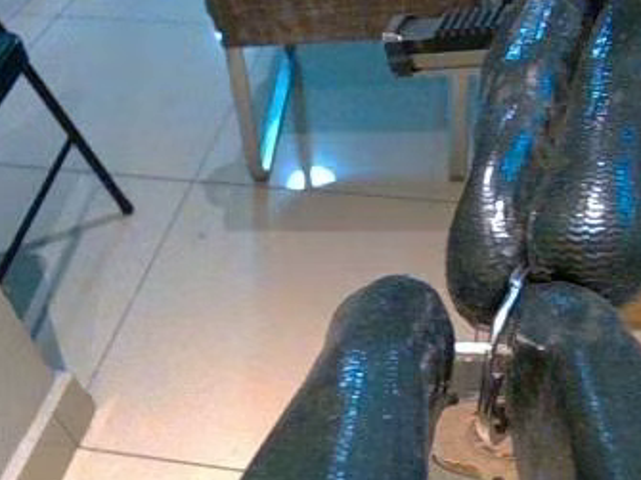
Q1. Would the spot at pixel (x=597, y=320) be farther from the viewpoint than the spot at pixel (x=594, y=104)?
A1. Nope

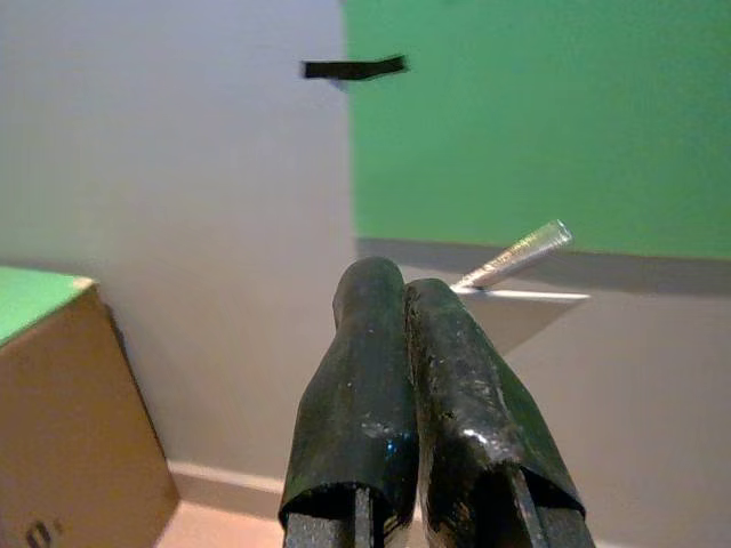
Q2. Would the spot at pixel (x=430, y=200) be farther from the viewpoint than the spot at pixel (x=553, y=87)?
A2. Yep

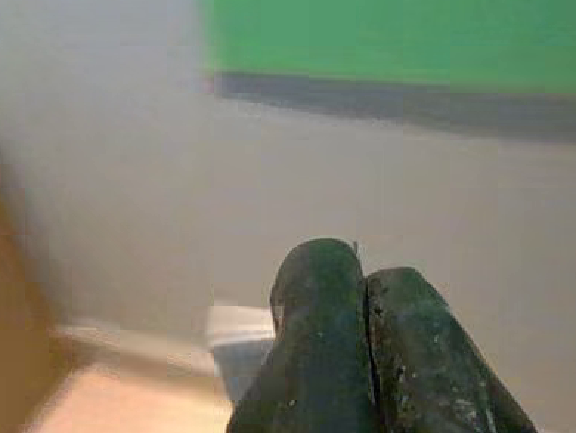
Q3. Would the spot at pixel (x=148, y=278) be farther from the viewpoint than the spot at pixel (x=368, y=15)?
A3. Yep

